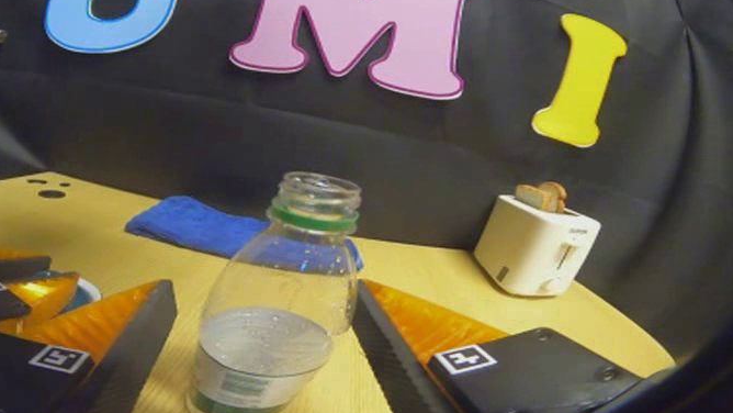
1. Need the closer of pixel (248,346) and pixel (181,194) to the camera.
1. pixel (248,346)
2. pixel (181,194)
1. pixel (248,346)
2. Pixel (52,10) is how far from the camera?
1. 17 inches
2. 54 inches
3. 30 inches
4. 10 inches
1. 17 inches
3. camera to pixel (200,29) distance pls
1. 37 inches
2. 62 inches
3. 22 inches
3. 22 inches
